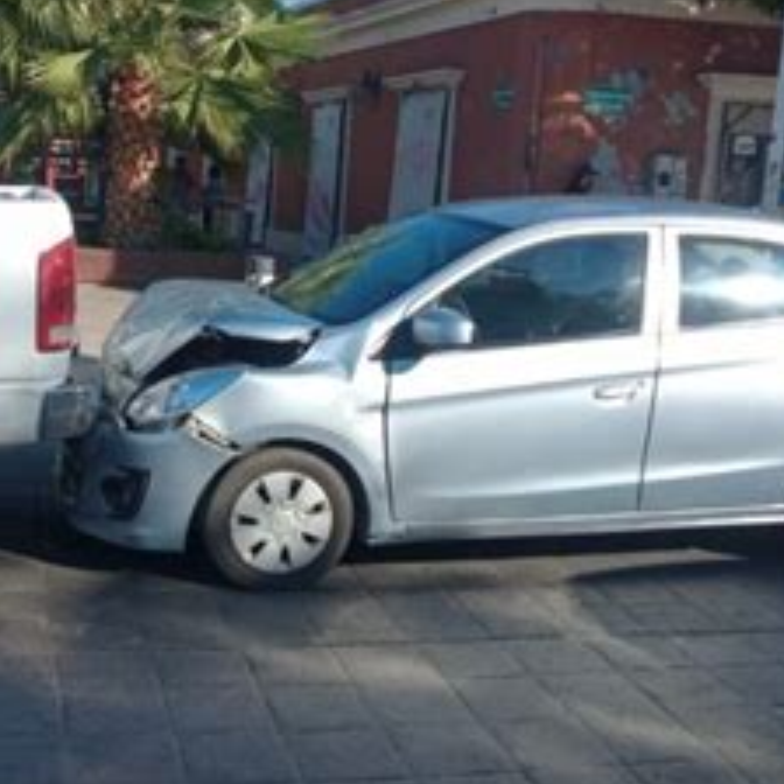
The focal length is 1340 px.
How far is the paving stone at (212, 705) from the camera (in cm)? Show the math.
Opposite edges: (170, 709), (268, 709)
Physical size ≈ 30.5 cm
Size in pixels = 268 − 170 = 98 px
Depth = focal length × physical size ÷ size in pixels = 1340 × 30.5 ÷ 98 = 417.0 cm
